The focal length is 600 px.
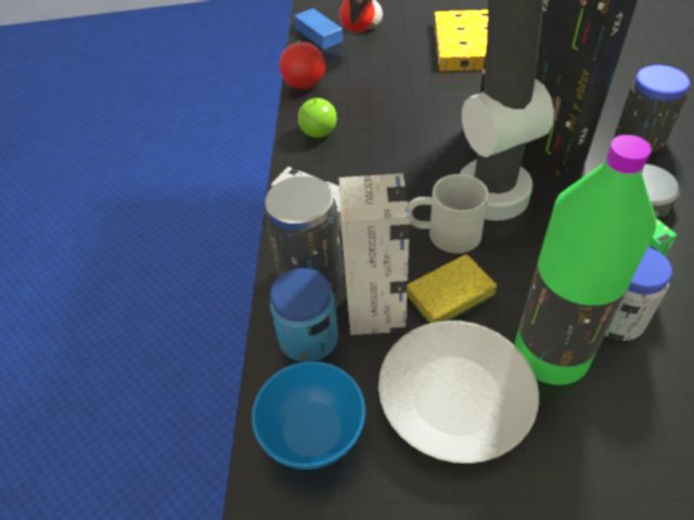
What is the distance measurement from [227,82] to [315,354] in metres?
2.348

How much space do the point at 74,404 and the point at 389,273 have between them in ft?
4.720

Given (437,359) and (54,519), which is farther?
(54,519)

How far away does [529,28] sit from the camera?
0.682m

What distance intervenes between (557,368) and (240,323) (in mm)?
1372

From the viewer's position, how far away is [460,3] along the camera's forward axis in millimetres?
1281

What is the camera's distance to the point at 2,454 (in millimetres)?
1667

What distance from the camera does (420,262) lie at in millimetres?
823

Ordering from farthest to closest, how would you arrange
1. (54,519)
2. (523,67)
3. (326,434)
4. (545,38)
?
(54,519) > (545,38) > (523,67) > (326,434)

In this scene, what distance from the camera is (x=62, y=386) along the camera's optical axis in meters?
1.798

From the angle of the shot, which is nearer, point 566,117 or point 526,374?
point 526,374

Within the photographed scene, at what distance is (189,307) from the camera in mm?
1965

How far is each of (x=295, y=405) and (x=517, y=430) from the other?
0.245m

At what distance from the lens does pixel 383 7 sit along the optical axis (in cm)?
129.0

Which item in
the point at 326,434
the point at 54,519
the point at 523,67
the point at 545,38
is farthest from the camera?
the point at 54,519

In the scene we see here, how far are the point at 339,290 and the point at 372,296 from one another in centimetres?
11.2

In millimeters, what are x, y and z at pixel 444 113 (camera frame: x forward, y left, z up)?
(1037, -167, 253)

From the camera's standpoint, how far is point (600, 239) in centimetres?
51.6

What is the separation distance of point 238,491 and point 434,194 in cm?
43.2

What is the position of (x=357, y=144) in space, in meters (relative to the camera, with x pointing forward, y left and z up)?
(0.994, -0.017, 0.191)

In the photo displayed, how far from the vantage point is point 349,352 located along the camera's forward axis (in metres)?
0.736

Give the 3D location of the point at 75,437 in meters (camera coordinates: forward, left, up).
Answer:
(1.689, 0.762, -0.497)

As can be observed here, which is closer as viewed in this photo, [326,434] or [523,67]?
[326,434]
